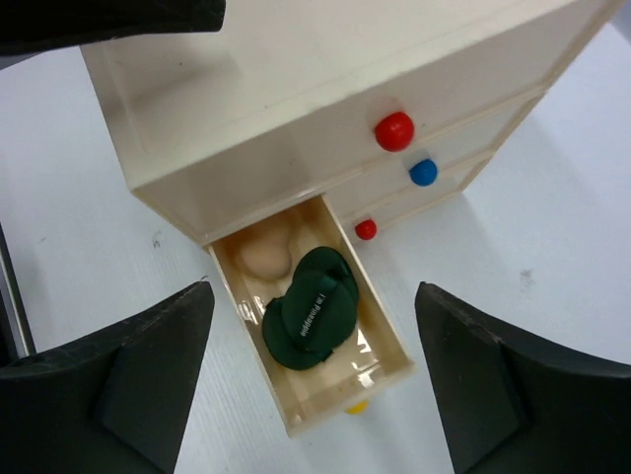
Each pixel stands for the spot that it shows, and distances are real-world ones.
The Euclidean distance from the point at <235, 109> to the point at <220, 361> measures 0.261 metres.
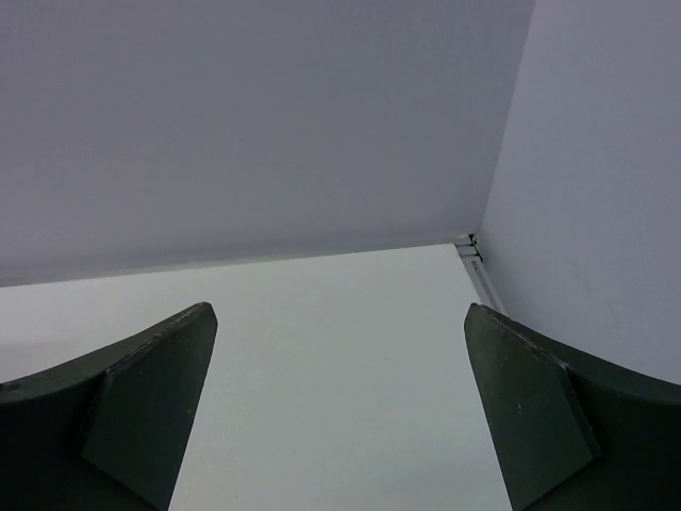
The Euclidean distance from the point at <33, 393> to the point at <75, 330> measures 0.710 metres.
